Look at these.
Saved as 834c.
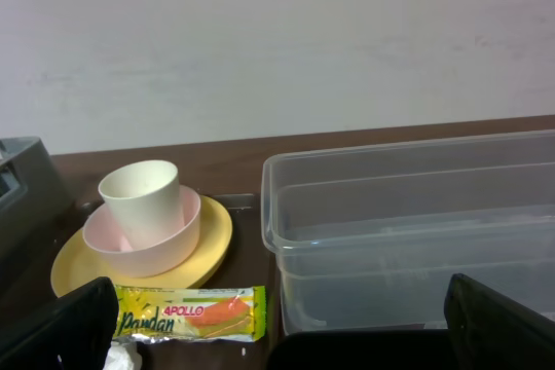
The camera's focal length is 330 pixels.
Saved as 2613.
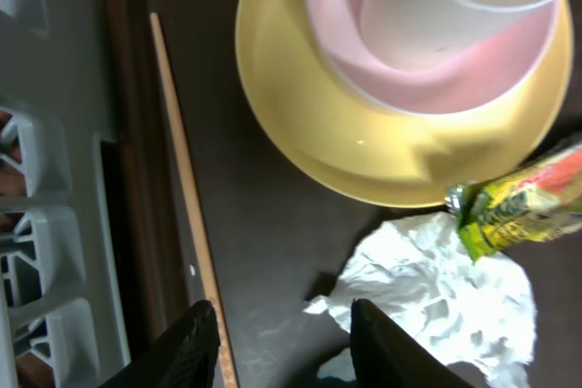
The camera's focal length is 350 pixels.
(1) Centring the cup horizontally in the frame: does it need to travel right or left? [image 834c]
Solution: right
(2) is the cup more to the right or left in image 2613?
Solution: right
